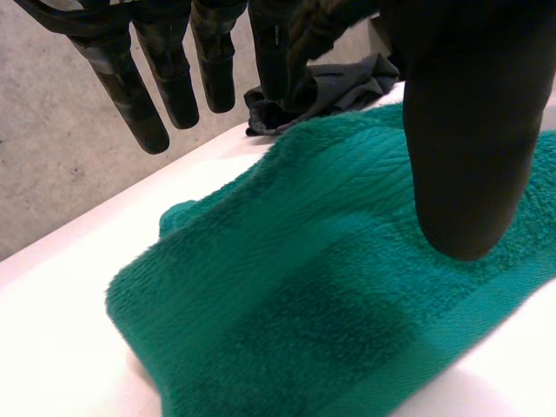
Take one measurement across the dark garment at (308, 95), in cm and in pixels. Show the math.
Physical span ≈ 26.4 cm
Opposite edges: (250, 113), (396, 69)
Span in the image = √((396 − 250)² + (113 − 69)²) = 152 px
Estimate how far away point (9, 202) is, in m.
0.56
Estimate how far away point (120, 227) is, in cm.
46.6
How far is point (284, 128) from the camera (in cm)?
54.5
